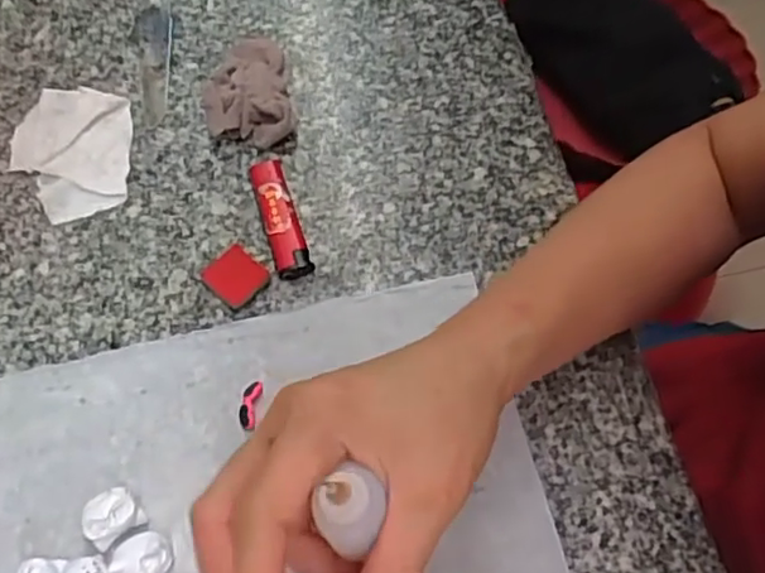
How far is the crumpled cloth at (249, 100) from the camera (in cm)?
45.0
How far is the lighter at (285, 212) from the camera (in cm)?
41.3
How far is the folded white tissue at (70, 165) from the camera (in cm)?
43.9
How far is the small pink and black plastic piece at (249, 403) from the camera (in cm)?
36.5
